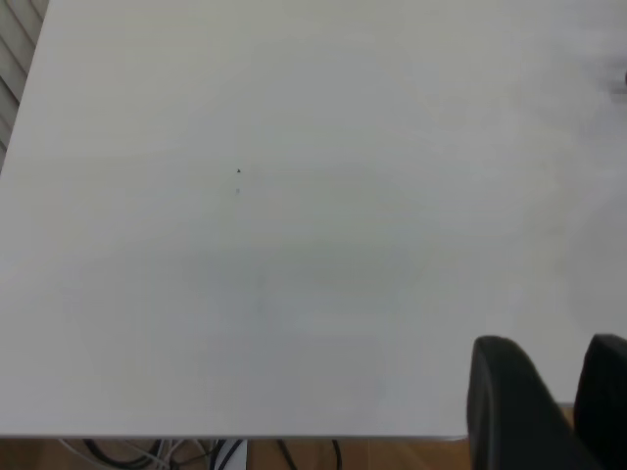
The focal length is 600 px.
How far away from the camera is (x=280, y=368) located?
474 mm

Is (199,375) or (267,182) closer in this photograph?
(199,375)

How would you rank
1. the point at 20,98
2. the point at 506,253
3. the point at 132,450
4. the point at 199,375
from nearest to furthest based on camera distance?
the point at 199,375, the point at 506,253, the point at 20,98, the point at 132,450

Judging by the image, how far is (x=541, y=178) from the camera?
1.803 feet

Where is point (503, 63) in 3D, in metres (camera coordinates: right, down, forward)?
(0.185, -0.181, 0.611)

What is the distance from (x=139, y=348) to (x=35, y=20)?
0.42 meters

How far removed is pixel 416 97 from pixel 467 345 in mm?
254

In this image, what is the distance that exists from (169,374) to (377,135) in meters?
0.29

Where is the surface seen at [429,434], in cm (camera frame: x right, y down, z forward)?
(8.2, 14.4, 45.0)

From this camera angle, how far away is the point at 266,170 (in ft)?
1.83

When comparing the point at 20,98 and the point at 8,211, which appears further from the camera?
the point at 20,98

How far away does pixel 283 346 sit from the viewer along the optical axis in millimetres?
482

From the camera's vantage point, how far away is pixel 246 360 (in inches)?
18.77

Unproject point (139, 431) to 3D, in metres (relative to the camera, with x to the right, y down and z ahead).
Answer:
(-0.136, 0.142, 0.454)

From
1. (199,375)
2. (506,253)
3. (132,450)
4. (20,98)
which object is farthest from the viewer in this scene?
(132,450)

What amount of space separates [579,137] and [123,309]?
44.0cm

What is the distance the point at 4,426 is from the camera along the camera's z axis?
457mm

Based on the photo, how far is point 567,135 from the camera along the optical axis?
0.57m

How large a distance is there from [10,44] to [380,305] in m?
0.49

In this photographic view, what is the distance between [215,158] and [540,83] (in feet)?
1.07

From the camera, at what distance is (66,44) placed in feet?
2.06

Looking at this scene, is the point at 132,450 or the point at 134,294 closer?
the point at 134,294

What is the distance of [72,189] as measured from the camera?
54.9 cm
